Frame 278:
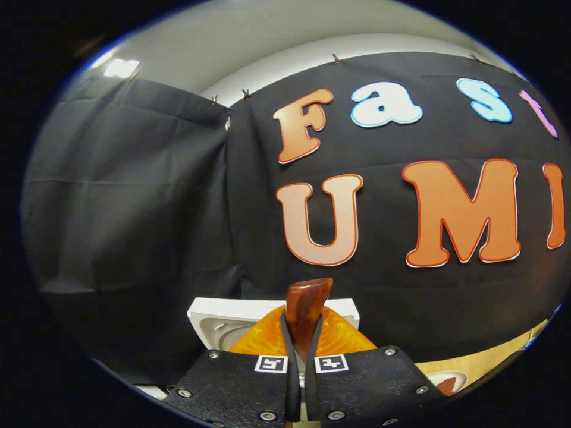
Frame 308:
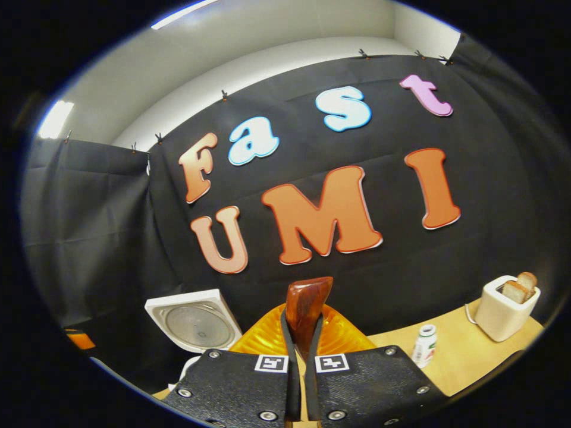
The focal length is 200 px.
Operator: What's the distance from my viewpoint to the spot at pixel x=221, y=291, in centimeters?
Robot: 79.8 cm.
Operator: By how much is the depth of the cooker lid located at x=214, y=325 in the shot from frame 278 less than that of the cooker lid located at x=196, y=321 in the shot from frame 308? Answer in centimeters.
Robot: 16.9 cm.
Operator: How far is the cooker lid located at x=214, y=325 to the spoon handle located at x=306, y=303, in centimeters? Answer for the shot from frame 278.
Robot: 18.1 cm.
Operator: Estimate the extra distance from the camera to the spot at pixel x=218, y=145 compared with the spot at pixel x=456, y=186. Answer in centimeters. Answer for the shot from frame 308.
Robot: 33.9 cm.
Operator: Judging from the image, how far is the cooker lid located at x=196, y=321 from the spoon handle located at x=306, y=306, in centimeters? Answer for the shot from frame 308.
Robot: 43.2 cm.
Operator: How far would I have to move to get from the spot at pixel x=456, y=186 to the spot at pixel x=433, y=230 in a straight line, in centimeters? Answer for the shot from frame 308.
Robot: 20.2 cm.
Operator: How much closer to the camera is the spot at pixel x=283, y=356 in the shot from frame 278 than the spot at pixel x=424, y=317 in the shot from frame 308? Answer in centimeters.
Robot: 41.3 cm.
